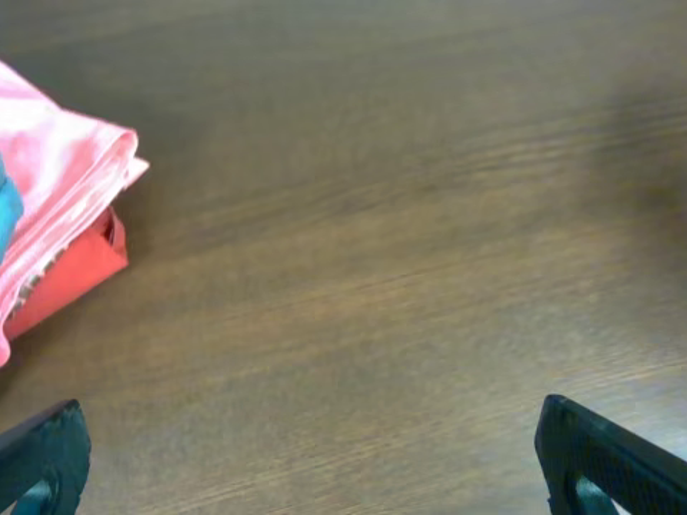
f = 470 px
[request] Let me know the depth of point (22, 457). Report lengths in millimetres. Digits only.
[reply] 72
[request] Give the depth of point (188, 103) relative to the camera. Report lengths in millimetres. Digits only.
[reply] 409
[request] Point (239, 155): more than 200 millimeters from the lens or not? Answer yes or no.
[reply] yes
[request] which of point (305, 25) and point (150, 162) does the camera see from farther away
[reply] point (305, 25)
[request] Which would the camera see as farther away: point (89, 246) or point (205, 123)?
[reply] point (205, 123)
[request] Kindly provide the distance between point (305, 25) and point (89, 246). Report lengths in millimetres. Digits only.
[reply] 299
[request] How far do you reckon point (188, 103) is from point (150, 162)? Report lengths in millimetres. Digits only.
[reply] 69
